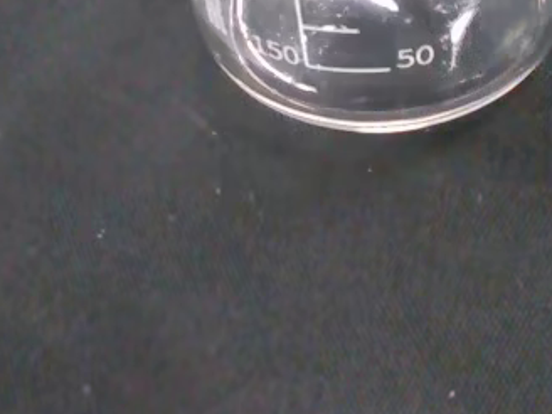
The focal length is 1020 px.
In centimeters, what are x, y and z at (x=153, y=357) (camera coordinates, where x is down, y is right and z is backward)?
(2.2, -1.8, -15.3)

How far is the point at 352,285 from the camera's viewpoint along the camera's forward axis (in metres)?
0.155

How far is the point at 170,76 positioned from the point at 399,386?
6.9 cm

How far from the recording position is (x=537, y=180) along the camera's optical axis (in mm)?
160

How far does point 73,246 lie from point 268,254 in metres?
0.032

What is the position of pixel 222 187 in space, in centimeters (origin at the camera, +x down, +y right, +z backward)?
(-0.3, -0.9, -16.7)

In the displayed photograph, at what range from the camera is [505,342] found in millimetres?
148

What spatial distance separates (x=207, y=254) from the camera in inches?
6.33

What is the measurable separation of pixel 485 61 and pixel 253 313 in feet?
0.173

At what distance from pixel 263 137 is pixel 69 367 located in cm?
4.9

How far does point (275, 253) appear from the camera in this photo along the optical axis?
160 mm

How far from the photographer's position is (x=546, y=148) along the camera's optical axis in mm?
163

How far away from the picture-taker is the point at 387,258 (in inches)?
6.17

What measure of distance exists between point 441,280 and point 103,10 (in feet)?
0.271

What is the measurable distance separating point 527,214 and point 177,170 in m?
0.056

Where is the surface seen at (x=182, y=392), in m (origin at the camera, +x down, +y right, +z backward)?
(0.027, -0.014, -0.150)

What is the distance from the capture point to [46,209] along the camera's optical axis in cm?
16.9

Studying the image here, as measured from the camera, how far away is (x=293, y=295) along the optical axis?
0.510 feet
